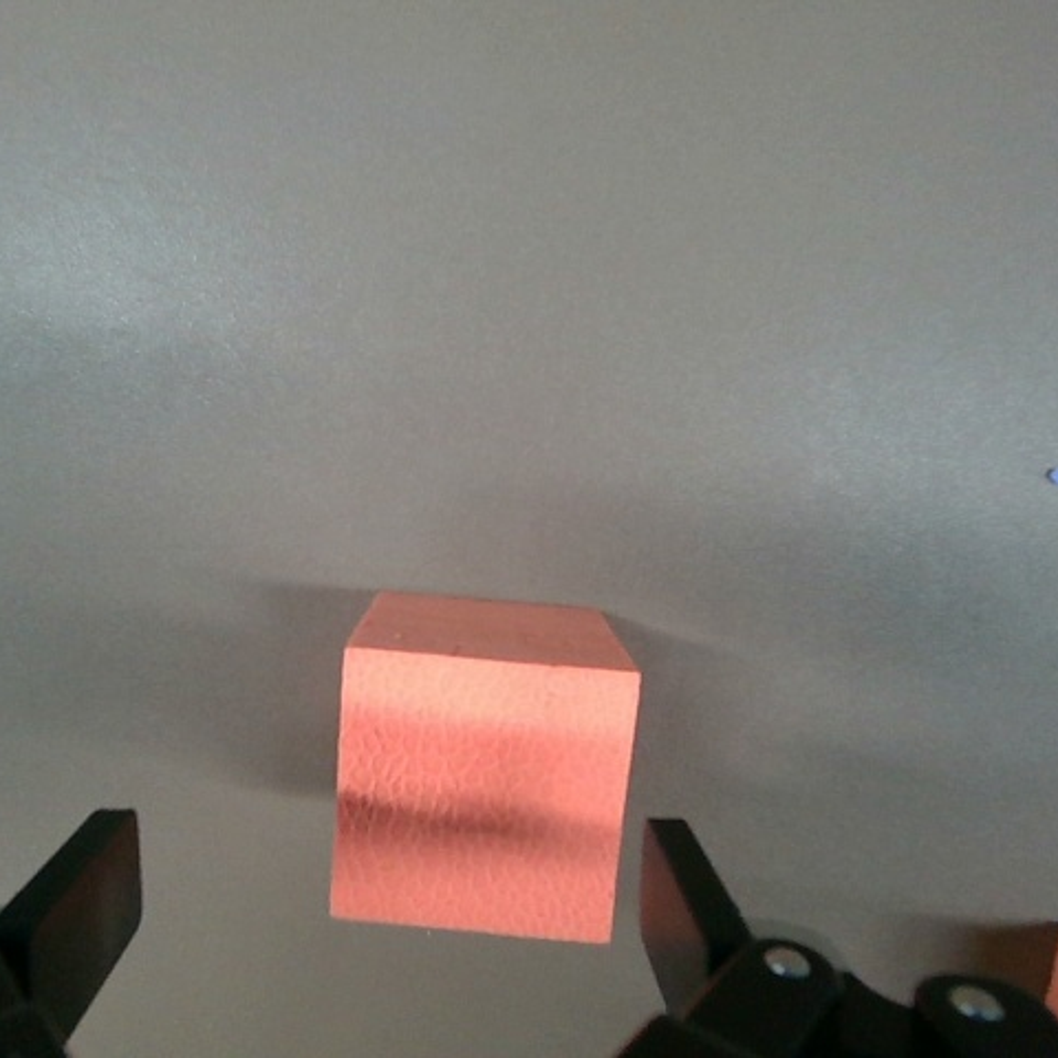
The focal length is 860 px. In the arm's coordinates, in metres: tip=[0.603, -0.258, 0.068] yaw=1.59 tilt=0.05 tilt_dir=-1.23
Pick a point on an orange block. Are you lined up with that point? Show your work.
Orange block: at (486, 710)
Where the gripper would land: (398, 832)
Offset right in the image ≈ 0.018 m
Offset up in the image ≈ 0.026 m
Image right, in the arm's axes = (cos(yaw), sin(yaw)) = (cos(1.59), sin(1.59)) = (-0.019, 1.000)
Image up, in the arm's axes = (-sin(yaw), cos(yaw)) = (-1.000, -0.019)
Move = offset right × image right + offset up × image up = 0.018 × (-0.019, 1.000) + 0.026 × (-1.000, -0.019) = (-0.026, 0.018) m
Target = tip + move = (0.603, -0.258) + (-0.026, 0.018) = (0.577, -0.240) m
Distance to move = √((-0.026)² + 0.018²) = 0.032 m
Lined up (within 0.02 m)? 0.032 ≥ 0.02, so no
